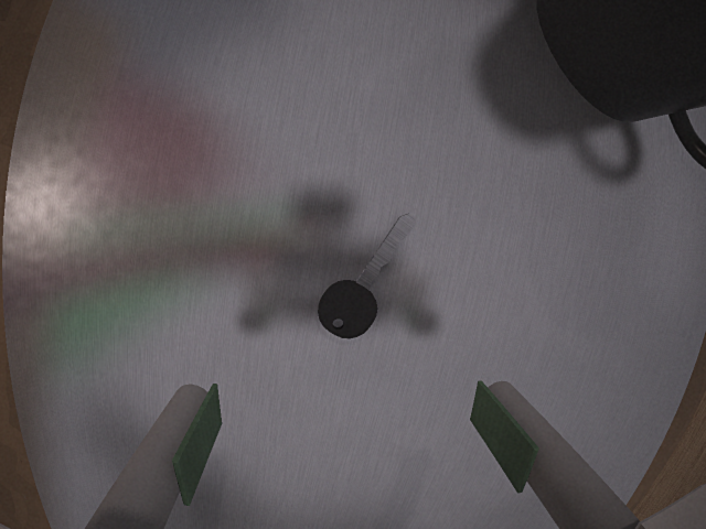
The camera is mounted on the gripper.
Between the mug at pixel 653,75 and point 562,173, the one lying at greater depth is point 562,173.
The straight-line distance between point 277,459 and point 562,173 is 16.7 centimetres.
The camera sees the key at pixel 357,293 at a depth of 12.7 centimetres.
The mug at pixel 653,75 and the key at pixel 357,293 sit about 13.5 centimetres from each other.
